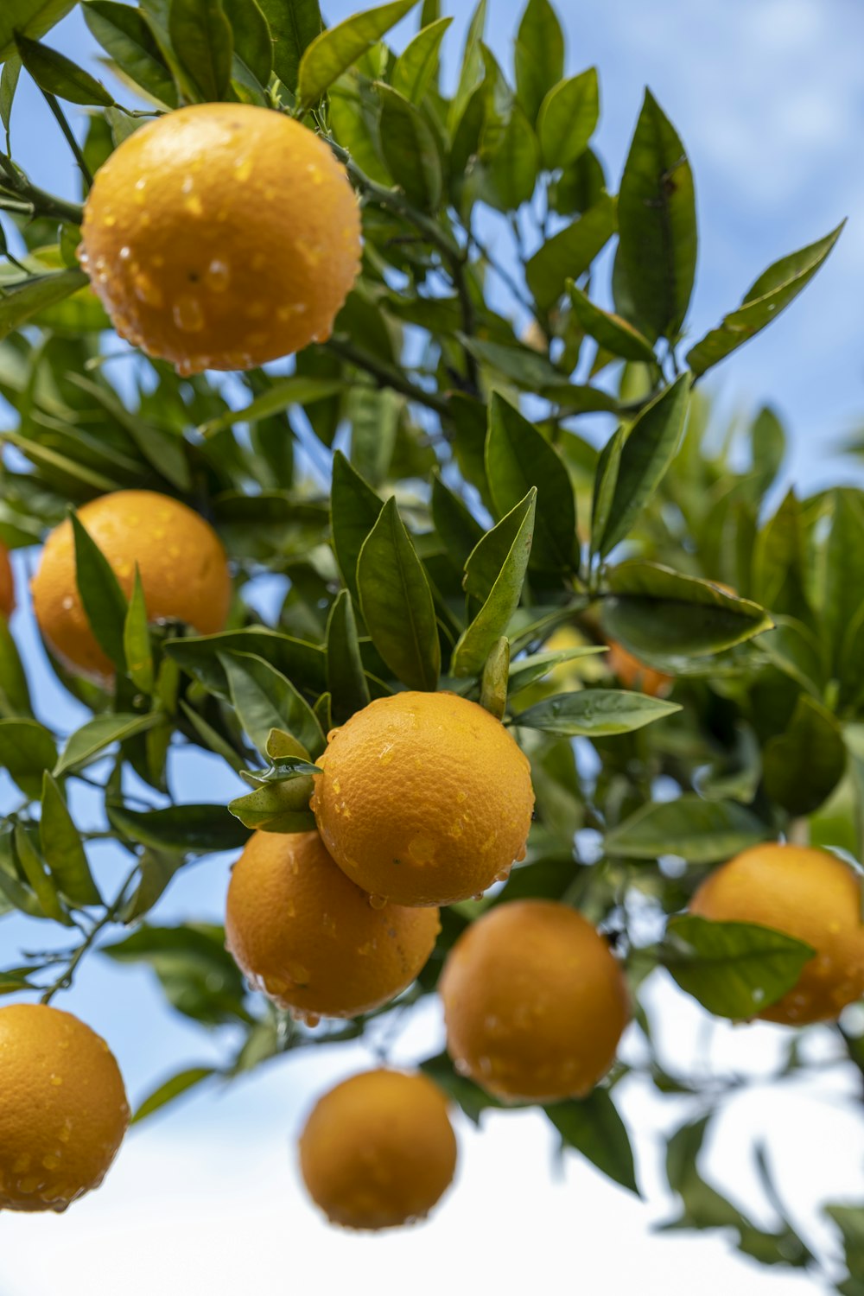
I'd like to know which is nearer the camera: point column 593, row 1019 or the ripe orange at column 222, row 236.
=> The ripe orange at column 222, row 236.
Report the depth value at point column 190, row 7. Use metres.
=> 0.479 metres.
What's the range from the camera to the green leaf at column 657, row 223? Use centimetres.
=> 60.4 centimetres.
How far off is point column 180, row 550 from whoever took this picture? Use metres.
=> 0.634 metres.
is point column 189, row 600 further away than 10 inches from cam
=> Yes.
